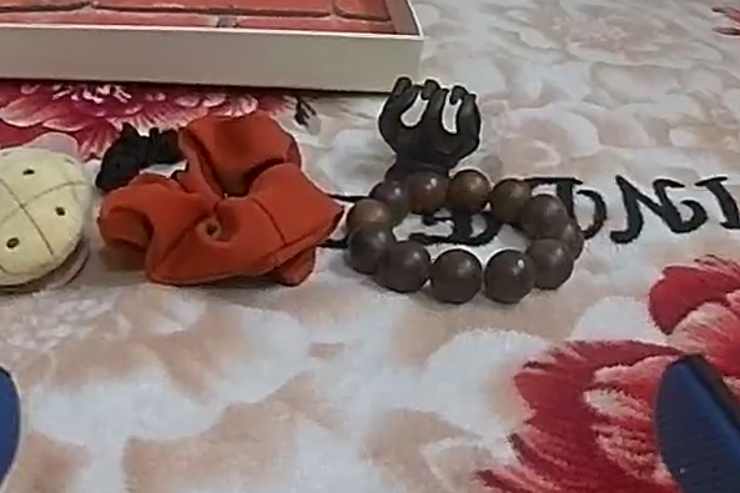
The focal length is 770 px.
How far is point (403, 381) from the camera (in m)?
0.233
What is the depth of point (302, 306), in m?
0.265
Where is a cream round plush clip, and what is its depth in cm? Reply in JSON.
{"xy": [19, 232], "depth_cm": 25.3}
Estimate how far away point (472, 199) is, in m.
0.336
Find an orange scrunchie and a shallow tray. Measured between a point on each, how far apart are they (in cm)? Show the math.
Orange scrunchie: pixel (223, 219), depth ≈ 25.9 cm
Shallow tray: pixel (145, 60), depth ≈ 43.2 cm
Offset across the image ≈ 10.1 cm
Depth offset = 43.2 − 25.9 = 17.3 cm
Distance = √(offset across the image² + depth offset²) = √(10.1² + 17.3²) = 20.0 cm
